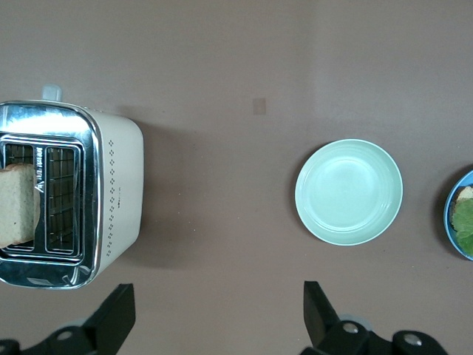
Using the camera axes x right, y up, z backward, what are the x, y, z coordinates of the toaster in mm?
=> (-193, 36, -357)
